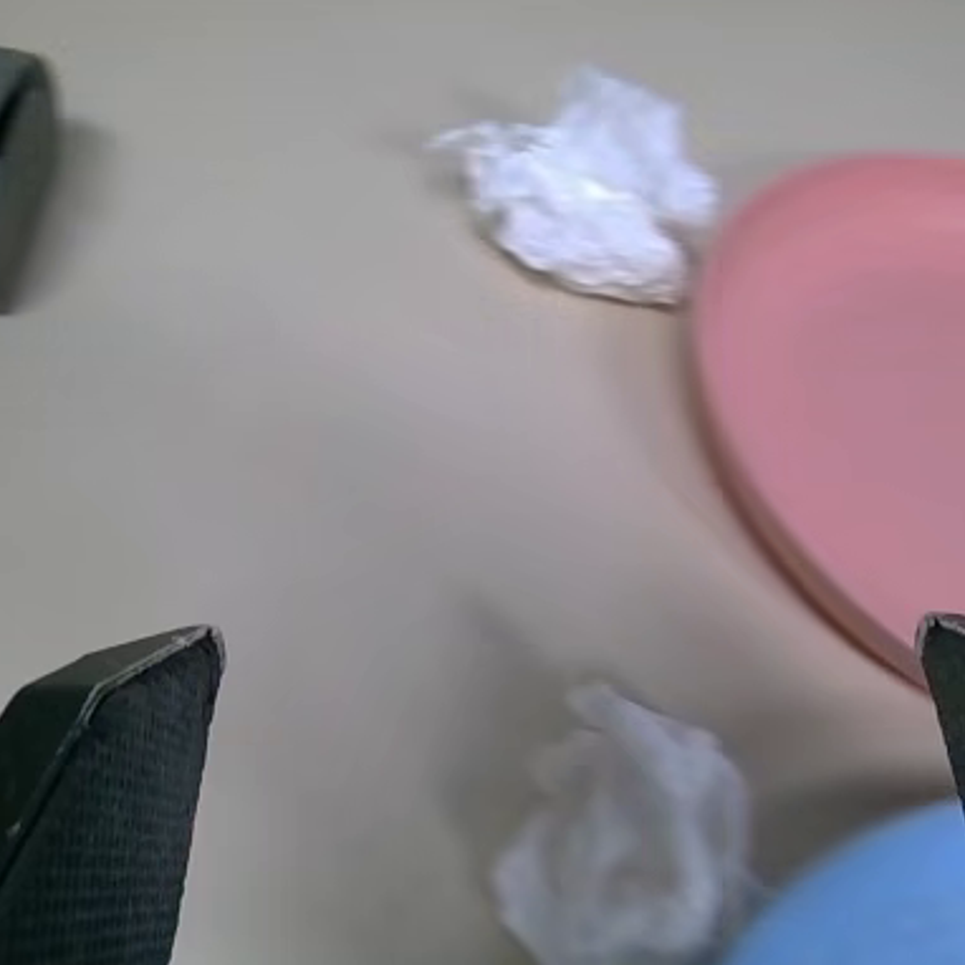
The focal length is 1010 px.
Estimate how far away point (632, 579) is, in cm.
22.0
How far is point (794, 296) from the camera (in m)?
0.261
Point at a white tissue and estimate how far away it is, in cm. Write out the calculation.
Location: (589, 198)
Edges: (502, 246), (686, 157)
Size in pixels = sqrt((686 - 502)**2 + (246 - 157)**2) = 204 px
Physical size ~ 4.9 cm
Depth = focal length * physical size / size in pixels = 1010 * 4.9 / 204 = 24.3 cm
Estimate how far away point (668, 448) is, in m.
0.242
